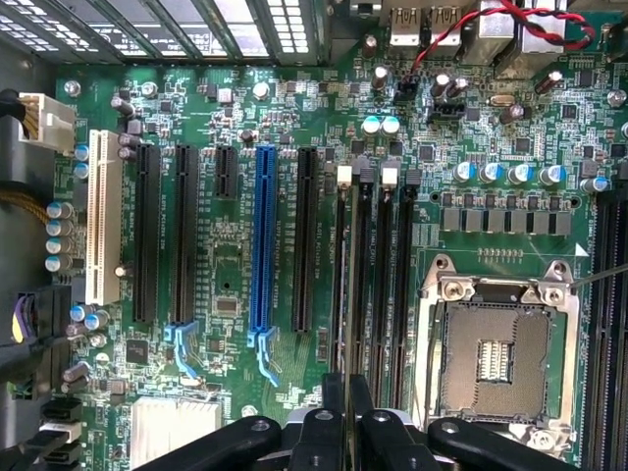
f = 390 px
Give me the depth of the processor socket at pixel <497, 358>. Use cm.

Approximately 18.9 cm

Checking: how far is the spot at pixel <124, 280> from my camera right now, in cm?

Approximately 20.2 cm

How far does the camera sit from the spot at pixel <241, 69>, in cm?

Approximately 19.6 cm

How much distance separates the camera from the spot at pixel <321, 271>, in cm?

Approximately 19.5 cm

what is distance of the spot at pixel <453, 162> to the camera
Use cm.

Approximately 18.9 cm

